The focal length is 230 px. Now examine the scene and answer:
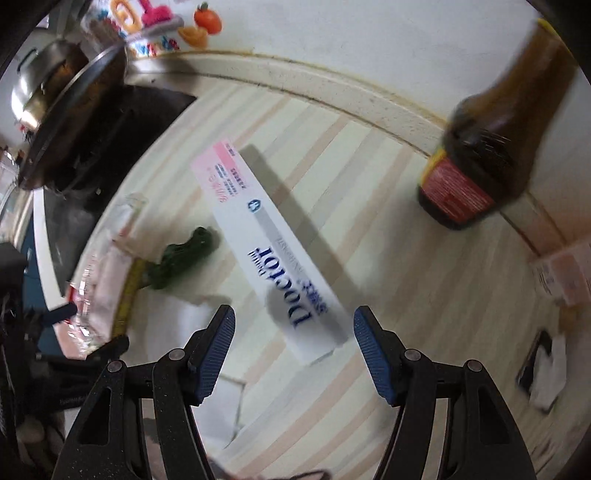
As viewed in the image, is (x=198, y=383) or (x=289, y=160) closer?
(x=198, y=383)

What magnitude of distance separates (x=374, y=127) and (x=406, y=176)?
7.1 cm

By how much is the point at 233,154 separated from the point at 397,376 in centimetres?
19.9

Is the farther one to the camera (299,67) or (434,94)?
(299,67)

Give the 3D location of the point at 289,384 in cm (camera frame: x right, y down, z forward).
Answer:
(-0.3, 11.3, 16.8)

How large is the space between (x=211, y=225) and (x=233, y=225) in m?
0.056

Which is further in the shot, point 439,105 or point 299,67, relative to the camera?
point 299,67

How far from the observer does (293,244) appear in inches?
6.16

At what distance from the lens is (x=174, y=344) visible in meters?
0.188

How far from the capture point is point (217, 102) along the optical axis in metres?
0.263

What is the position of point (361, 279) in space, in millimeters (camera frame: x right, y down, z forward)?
(57, 24, 182)

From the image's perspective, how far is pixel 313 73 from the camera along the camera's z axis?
20.3 cm

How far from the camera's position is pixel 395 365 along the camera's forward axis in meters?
0.066

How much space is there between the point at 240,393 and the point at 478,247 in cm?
26.6

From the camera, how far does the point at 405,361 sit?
6.6 centimetres

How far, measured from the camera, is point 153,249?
0.706 feet

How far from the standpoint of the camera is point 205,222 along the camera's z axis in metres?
0.214
